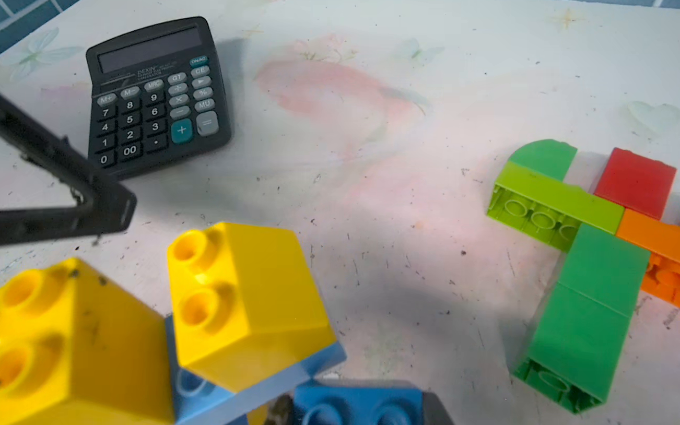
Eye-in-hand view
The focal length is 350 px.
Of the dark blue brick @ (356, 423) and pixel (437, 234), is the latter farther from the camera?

Yes

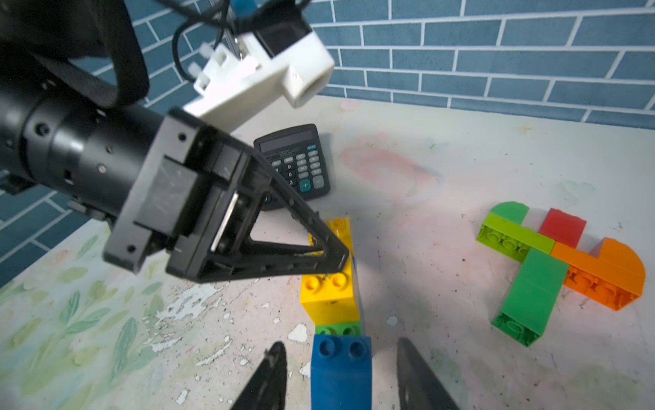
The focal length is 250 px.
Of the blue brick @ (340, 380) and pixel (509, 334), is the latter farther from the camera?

Yes

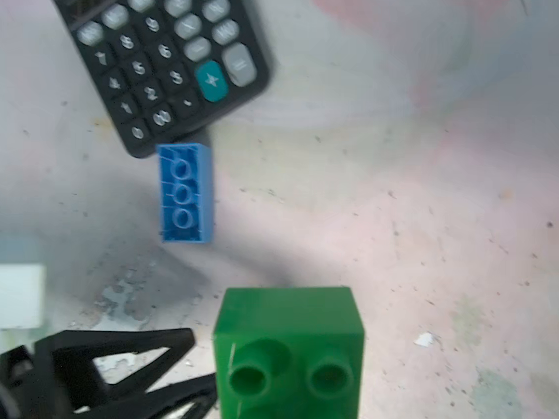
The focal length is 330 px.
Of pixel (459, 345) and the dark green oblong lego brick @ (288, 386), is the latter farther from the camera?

No

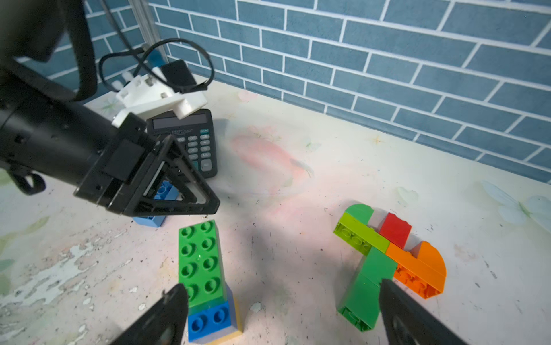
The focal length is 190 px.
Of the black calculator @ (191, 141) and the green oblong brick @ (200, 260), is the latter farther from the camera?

No

